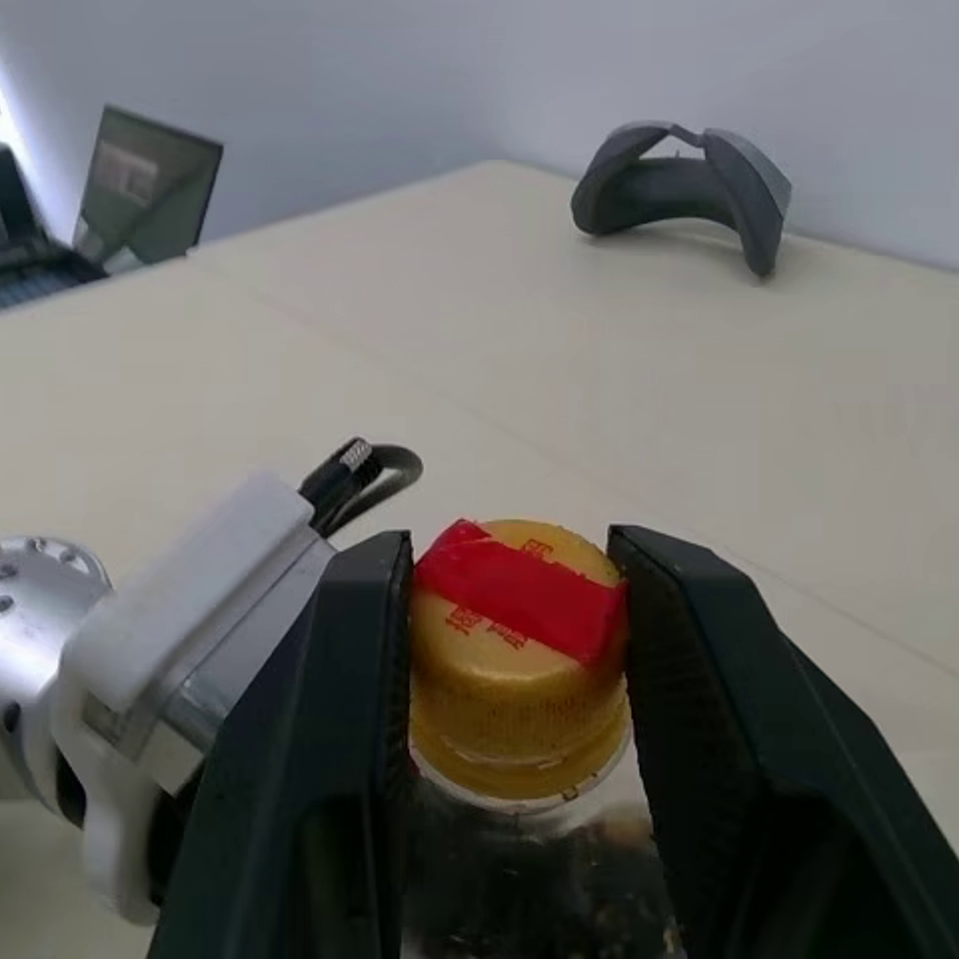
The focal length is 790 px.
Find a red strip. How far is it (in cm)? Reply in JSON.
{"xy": [530, 594], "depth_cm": 8.7}
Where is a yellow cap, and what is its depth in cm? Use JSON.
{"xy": [516, 720], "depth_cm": 8.4}
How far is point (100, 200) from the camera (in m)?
1.047
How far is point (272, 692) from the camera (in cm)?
7.0
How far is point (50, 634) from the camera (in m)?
0.188
